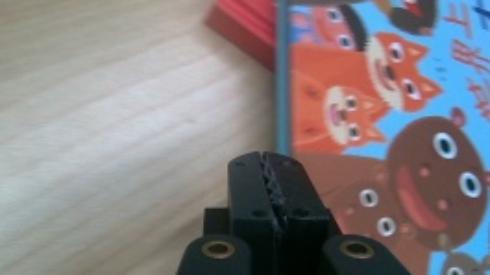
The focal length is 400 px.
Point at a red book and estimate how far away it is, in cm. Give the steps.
Pixel: (250, 15)
Edges: (208, 15), (274, 15)
Size in the image = 274 - 208 = 66 px
Physical size ≈ 2.2 cm
Depth = focal length · physical size / size in the image = 400 · 2.2 / 66 = 13.3 cm
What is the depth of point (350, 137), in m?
0.12
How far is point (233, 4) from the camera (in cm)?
13.1
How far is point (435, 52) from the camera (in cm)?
15.4
